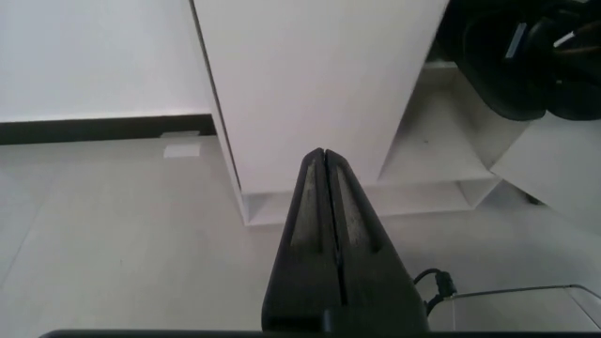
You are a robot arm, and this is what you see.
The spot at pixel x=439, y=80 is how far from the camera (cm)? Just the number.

56.2

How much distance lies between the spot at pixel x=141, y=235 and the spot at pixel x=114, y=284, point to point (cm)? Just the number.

8.4

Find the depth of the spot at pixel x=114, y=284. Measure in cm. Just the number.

46.1

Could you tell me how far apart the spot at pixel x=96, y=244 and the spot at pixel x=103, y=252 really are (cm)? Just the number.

2.2

